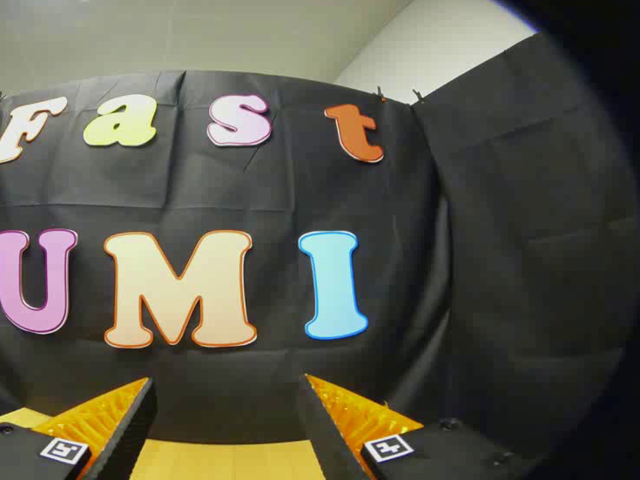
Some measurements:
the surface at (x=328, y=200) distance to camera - 776 mm
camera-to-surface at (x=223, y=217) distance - 651 mm
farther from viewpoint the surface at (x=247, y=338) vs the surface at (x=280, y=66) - The surface at (x=280, y=66)
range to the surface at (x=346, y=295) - 691 mm
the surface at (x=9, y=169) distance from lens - 344 mm
